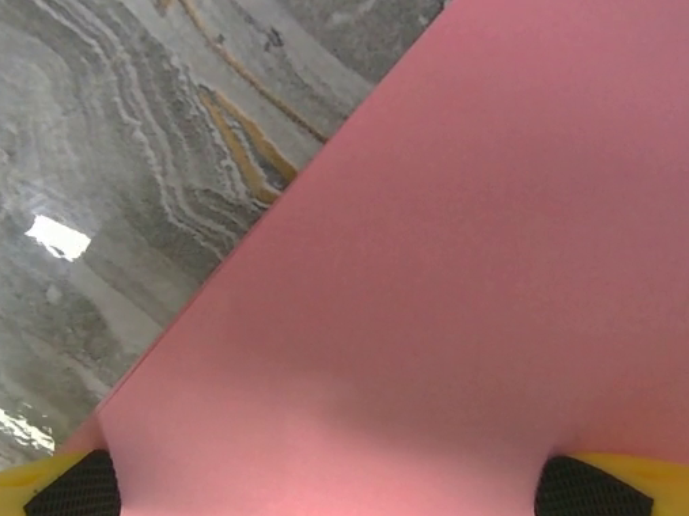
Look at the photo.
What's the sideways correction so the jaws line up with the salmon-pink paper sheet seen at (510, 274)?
22 mm to the right
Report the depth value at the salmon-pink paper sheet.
69 mm
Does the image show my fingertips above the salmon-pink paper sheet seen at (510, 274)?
no
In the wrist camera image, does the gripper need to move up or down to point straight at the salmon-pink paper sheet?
up
